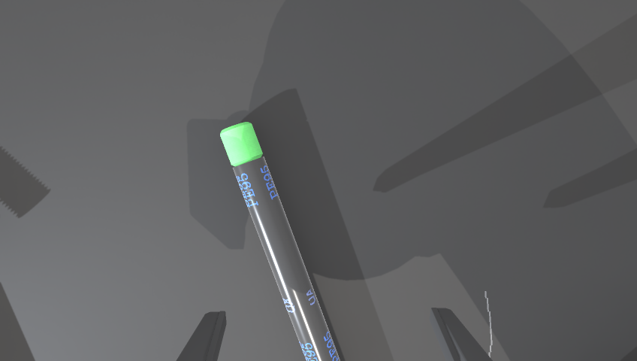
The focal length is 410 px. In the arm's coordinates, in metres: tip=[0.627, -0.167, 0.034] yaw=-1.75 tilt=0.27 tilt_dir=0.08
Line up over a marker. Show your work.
Marker: pixel (279, 242)
Where the gripper would land: (329, 281)
Error right in the image ≈ -0.017 m
Error up in the image ≈ 0.017 m
Image right, in the arm's axes = (cos(yaw), sin(yaw)) = (cos(-1.75), sin(-1.75)) = (-0.178, -0.984)
Image up, in the arm's axes = (-sin(yaw), cos(yaw)) = (0.984, -0.178)
Move = error right · image right + error up · image up = -0.017 · (-0.178, -0.984) + 0.017 · (0.984, -0.178) = (0.020, 0.014) m
Target = tip + move = (0.627, -0.167) + (0.020, 0.014) = (0.647, -0.153) m
Length of the move = √(0.020² + 0.014²) = 0.024 m
Lined up before the move (within 0.02 m)? 0.024 ≥ 0.02, so no
